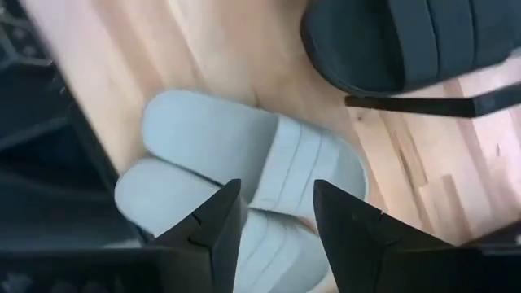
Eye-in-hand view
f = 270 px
Prompt: Drawing a vertical line through the black slide at pixel (387, 45), how many of the light grey slide at pixel (230, 141) and the black slide at pixel (387, 45) lie strictly to its left in the picture: none or one?
Response: One

Prompt: Suppose the robot picks up the black slide at pixel (387, 45), then the light grey slide at pixel (230, 141). Which way does its hand move between the picks, right or left?
Response: Left

